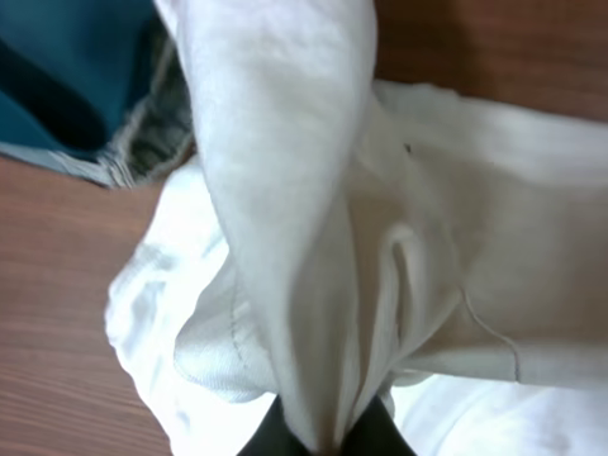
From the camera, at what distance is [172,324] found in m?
0.281

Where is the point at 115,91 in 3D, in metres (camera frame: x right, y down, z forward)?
(-0.069, -0.050, 0.156)

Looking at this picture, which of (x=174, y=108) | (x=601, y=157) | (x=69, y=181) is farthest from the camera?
(x=69, y=181)

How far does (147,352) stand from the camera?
29.4 cm

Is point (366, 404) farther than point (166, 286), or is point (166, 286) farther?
point (166, 286)

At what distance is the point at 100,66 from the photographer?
15.0cm

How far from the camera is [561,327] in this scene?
21.7cm

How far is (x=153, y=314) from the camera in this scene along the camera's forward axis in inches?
11.24

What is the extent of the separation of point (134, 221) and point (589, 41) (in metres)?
0.291

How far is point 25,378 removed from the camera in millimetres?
324

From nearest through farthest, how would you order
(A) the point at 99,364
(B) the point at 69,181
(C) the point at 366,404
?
(C) the point at 366,404, (B) the point at 69,181, (A) the point at 99,364

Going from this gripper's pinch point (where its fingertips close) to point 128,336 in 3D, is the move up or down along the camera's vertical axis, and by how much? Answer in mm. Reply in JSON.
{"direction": "down", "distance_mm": 42}

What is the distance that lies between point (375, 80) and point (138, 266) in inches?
7.58

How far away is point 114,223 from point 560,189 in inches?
10.84

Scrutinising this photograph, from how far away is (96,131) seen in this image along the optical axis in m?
0.162

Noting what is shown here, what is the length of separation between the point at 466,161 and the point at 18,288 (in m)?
0.311

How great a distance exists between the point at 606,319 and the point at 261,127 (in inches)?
8.49

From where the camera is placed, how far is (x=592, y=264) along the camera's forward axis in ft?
0.723

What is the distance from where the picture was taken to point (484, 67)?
0.224 m

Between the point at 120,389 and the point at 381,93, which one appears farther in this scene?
the point at 120,389

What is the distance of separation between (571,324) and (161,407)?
0.279m

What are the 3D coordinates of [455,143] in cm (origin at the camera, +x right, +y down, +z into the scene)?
(8.5, -4.7, 22.6)

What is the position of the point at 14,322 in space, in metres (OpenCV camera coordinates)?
(-0.209, 0.068, 0.310)

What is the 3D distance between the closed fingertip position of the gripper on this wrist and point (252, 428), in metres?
0.222

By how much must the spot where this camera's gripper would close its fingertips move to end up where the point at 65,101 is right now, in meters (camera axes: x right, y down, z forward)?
(-0.091, -0.079, 0.057)

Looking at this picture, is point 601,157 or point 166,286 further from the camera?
point 166,286

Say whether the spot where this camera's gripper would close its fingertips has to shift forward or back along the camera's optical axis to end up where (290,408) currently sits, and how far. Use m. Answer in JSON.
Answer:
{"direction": "back", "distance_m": 0.028}
